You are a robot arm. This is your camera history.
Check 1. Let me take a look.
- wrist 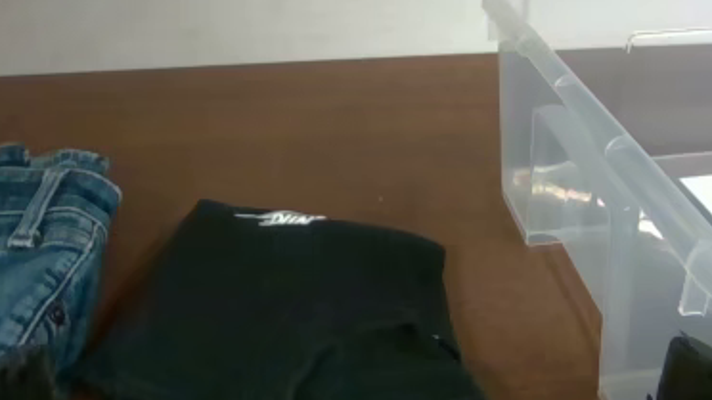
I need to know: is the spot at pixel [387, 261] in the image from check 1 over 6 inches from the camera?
Yes.
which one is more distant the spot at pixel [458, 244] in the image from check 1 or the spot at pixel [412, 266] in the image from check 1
The spot at pixel [458, 244] in the image from check 1.
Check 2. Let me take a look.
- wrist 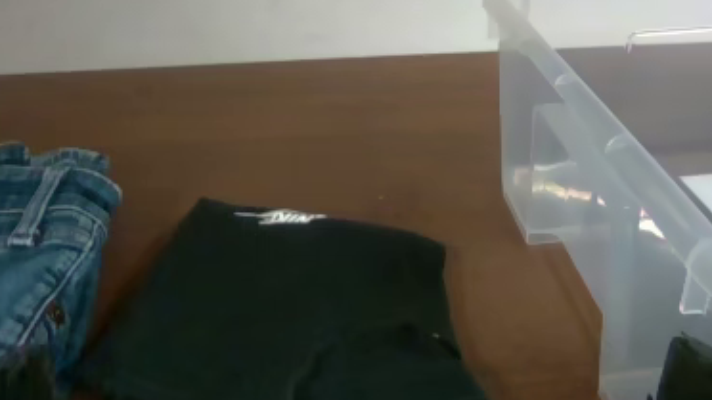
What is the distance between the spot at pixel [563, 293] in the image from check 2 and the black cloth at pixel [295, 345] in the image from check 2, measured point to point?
6.2 inches.
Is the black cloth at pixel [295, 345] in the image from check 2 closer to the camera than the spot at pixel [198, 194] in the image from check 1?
Yes.
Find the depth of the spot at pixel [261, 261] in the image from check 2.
12.9 inches.
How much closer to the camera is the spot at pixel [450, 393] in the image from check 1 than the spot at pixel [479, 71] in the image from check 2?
12.8 inches.
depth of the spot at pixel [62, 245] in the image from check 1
13.0 inches.
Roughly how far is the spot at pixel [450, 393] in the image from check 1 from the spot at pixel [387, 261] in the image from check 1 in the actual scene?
3.5 inches.
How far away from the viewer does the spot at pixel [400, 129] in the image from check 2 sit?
19.9 inches.
